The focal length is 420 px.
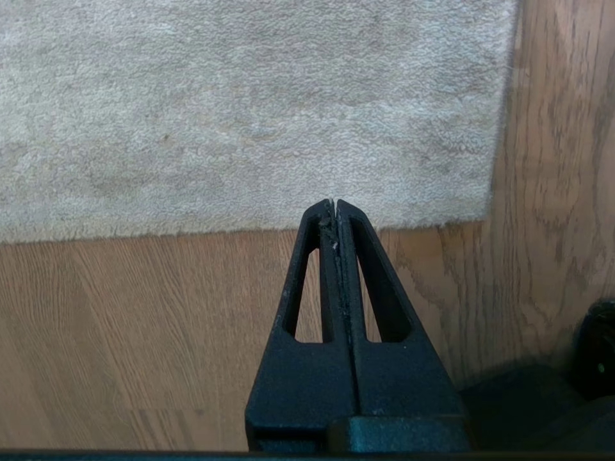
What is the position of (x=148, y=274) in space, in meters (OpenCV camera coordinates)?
(-0.200, 0.056, 0.511)

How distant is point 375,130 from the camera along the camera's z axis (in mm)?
418

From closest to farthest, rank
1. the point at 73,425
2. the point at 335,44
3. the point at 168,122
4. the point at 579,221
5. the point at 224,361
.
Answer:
1. the point at 335,44
2. the point at 168,122
3. the point at 579,221
4. the point at 224,361
5. the point at 73,425

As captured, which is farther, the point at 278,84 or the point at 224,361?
the point at 224,361

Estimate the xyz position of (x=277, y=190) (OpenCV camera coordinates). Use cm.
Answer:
(-3.4, -4.3, 44.8)

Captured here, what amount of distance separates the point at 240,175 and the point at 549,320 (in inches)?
16.51

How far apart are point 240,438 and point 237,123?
1.532 feet

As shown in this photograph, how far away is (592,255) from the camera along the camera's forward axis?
48.0cm

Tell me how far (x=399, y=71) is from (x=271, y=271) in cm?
26.3

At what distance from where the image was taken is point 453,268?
1.620 ft

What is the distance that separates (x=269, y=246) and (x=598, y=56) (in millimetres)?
382

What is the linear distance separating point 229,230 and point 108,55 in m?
0.215

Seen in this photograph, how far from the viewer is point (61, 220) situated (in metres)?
0.476

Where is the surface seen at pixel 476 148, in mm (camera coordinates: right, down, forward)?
(171, -82, 421)

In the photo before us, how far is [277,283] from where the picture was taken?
507 mm

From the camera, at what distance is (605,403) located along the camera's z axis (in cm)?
34.2

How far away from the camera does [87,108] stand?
422 mm

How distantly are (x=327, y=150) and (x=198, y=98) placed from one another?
14.1cm

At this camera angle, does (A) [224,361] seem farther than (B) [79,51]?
Yes

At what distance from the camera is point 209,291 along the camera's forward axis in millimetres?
516

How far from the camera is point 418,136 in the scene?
16.41 inches

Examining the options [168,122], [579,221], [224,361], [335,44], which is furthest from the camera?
[224,361]

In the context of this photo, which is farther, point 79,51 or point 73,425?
point 73,425
